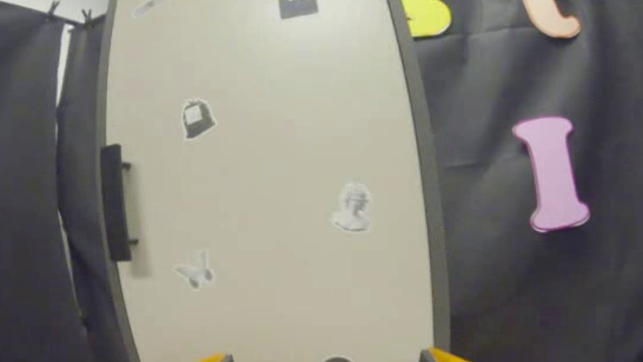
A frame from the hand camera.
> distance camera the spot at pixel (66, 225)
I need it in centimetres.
106.2 cm.
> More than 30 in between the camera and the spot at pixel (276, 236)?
No.
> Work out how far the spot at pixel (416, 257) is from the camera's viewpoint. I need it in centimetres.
34.7 cm.
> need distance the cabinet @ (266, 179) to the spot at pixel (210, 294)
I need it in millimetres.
155 mm.
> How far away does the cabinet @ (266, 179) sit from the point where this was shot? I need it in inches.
14.9 in.
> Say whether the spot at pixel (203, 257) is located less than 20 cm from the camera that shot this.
No.
